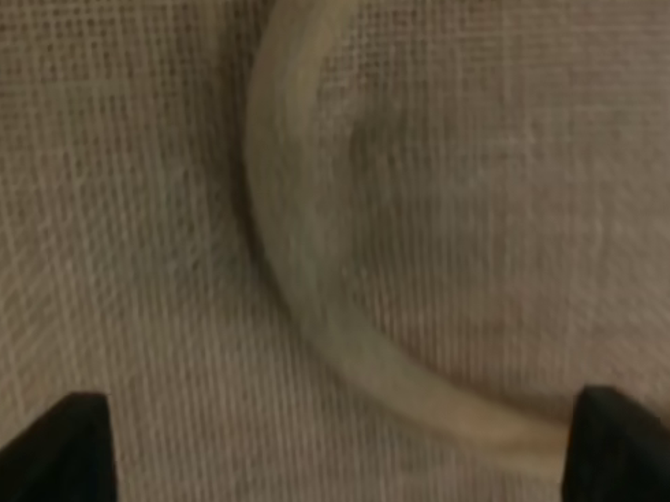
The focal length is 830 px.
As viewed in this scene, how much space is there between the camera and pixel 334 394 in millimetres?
223

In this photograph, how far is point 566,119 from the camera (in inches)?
8.16

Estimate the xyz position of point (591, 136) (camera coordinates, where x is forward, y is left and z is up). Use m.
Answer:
(0.209, -0.064, 0.029)

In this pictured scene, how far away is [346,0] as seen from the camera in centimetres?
19.0

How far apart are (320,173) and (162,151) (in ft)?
0.127

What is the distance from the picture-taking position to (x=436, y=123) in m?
0.204

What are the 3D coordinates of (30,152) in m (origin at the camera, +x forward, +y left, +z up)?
(0.195, 0.072, 0.023)

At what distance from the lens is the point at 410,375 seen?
0.725ft

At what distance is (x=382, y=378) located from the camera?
22.0cm

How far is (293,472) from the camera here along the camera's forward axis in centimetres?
22.8

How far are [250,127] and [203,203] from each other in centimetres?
2.2

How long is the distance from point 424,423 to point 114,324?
0.086 metres

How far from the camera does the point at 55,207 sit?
7.87 inches

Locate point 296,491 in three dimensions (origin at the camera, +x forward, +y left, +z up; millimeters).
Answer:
(230, 11, -66)

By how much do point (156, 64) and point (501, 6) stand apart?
0.082m

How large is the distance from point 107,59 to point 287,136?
0.148 feet

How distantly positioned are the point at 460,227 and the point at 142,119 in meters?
0.083

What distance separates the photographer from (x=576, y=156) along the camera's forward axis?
21.0 cm
